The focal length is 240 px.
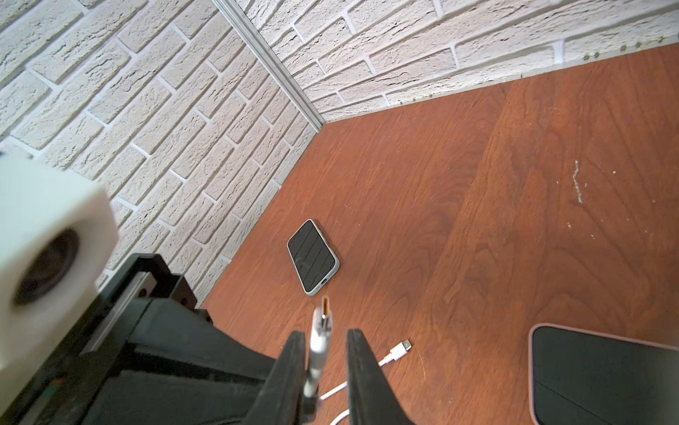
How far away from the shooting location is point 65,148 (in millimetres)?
488

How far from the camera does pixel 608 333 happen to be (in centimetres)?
17.8

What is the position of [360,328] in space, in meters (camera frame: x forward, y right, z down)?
(0.307, 0.043, 0.144)

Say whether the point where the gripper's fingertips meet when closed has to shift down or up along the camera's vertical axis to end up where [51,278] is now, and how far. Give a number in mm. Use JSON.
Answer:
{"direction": "up", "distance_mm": 33}

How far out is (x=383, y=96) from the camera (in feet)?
1.950

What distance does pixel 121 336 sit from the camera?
95 mm

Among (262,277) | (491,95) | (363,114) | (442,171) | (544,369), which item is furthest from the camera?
(363,114)

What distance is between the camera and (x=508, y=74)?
1.306ft

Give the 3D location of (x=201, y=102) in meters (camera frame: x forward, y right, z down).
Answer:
(0.622, -0.328, -0.257)

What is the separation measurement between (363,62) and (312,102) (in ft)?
0.869

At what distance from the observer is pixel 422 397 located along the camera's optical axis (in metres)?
0.226

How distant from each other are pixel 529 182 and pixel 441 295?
157 millimetres

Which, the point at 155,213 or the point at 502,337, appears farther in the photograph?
the point at 155,213

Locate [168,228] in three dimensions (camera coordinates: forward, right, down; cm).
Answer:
(61.4, -40.8, 4.8)

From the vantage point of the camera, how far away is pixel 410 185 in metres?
0.391

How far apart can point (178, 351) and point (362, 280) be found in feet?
0.913

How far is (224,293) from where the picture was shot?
1.925ft

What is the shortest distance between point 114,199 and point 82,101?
7.67 inches

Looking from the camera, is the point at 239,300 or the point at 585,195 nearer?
the point at 585,195

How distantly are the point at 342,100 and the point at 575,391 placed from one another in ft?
2.202

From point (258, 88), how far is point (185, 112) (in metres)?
0.214

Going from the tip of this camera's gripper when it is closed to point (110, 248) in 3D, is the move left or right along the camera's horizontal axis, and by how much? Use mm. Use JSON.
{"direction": "left", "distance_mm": 73}

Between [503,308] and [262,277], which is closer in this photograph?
[503,308]

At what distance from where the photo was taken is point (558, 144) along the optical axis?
0.907ft

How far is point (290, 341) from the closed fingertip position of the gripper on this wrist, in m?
0.018

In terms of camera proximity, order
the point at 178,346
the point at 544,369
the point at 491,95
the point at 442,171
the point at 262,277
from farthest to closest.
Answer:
the point at 262,277 > the point at 491,95 > the point at 442,171 > the point at 544,369 > the point at 178,346

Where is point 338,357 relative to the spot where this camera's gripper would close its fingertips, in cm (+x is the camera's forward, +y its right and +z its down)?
(20.9, 1.3, 12.6)
